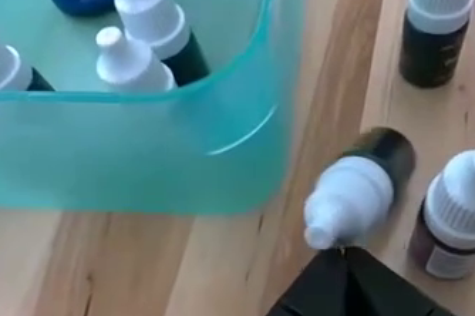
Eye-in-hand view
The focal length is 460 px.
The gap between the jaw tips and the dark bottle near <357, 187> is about 2.1 centimeters.
